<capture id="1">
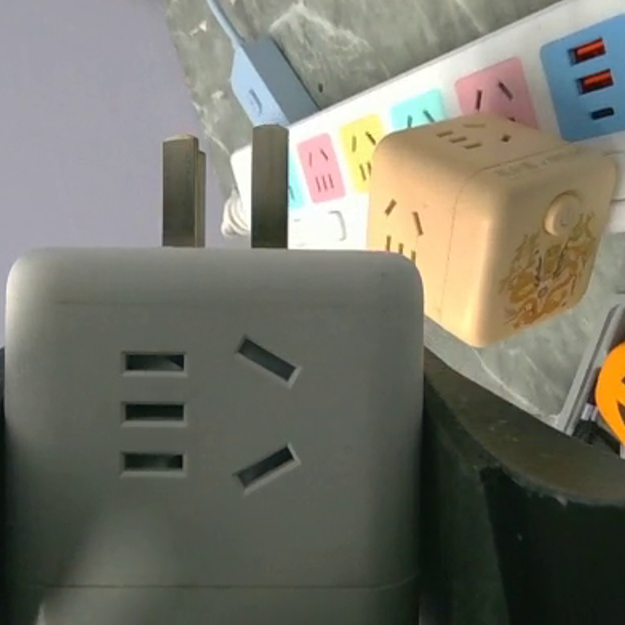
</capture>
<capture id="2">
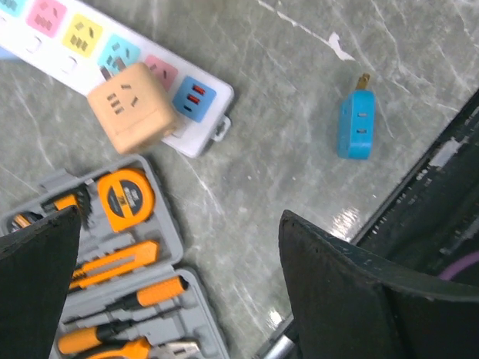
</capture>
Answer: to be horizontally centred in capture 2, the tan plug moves right.
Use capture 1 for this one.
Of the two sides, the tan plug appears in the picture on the right.
